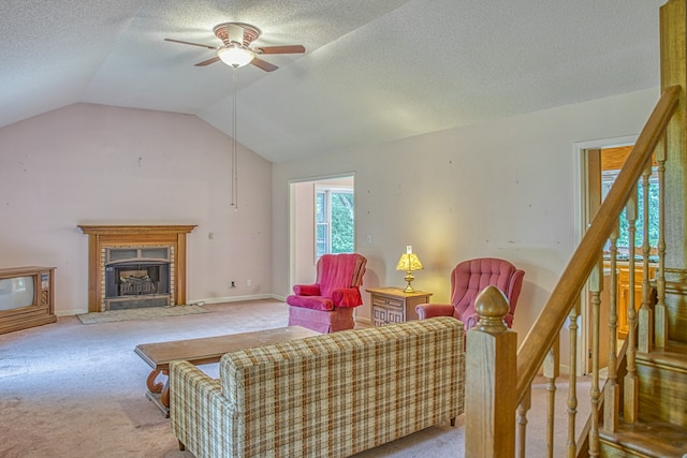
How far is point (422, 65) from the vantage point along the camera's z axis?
4430 millimetres

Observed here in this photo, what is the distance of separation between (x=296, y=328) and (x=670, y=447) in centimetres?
324

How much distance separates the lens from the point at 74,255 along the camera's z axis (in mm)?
7125

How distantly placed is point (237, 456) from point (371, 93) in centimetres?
404

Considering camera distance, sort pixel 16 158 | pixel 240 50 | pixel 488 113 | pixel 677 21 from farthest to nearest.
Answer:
pixel 16 158 > pixel 488 113 > pixel 240 50 > pixel 677 21

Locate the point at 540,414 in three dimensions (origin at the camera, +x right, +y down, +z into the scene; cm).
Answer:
(141, 133, 344)

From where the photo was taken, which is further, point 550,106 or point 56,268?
point 56,268

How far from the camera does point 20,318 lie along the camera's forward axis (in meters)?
6.10

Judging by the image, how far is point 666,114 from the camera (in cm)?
200

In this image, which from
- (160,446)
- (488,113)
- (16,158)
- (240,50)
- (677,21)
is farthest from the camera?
(16,158)

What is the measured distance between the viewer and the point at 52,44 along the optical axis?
3.77 meters

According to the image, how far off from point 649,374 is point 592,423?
0.35 metres

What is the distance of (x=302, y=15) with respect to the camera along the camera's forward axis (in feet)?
13.0

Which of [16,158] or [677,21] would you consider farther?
[16,158]

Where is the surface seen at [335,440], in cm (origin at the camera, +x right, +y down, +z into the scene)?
(-4, 114, 258)

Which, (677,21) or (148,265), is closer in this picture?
(677,21)

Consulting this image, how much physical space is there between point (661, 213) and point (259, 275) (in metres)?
7.38

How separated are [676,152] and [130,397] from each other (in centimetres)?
396

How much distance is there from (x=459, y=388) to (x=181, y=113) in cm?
657

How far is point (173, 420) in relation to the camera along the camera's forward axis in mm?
2938

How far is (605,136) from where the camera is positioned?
13.0 feet

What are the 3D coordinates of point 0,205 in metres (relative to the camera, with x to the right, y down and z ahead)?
(-4.70, -0.32, 6.57)

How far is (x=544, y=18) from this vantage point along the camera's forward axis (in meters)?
3.42
